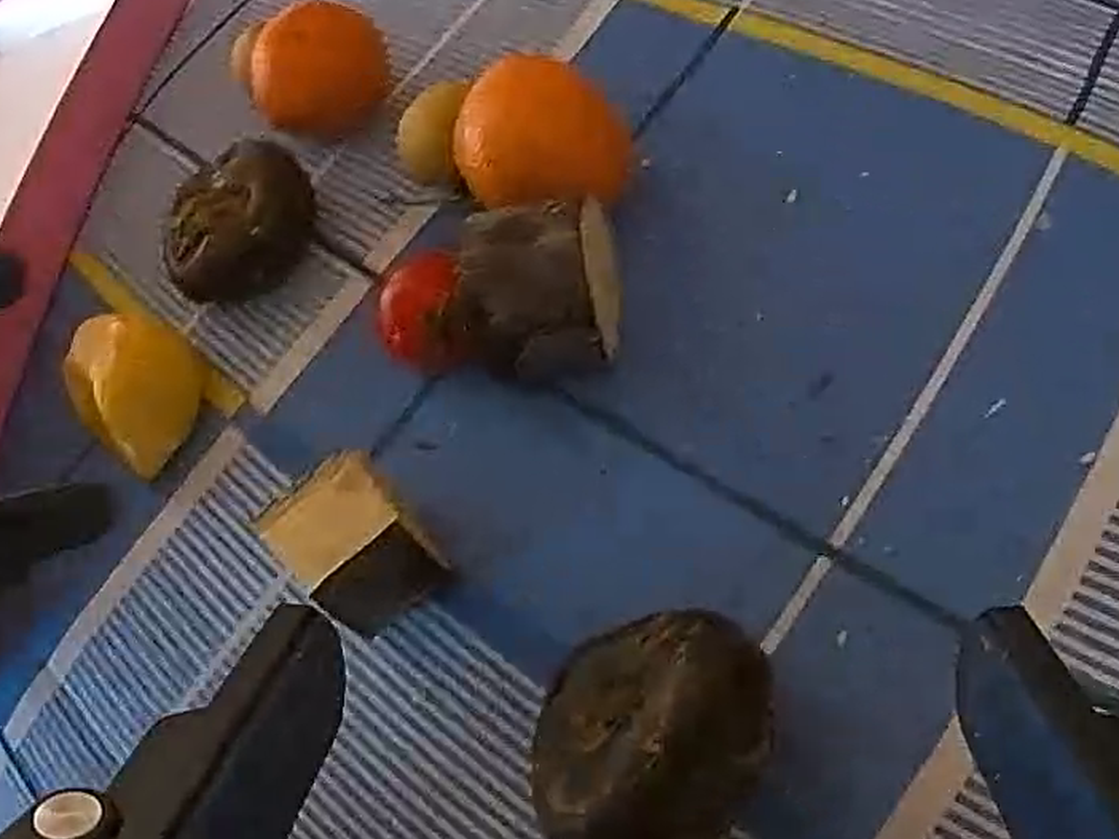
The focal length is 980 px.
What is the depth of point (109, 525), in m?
0.219
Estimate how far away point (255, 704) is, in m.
0.084
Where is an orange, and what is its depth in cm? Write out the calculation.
Location: (539, 128)
Opposite edges: (454, 133), (624, 125)
Size in the image = √((624 - 454)² + (133 - 125)²) = 170 px
True size ≈ 3.8 cm
Distance = focal length × true size / size in the image = 980 × 3.8 / 170 = 21.9 cm
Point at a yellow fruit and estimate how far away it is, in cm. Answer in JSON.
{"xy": [131, 374], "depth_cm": 20.9}
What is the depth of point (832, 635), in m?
0.170
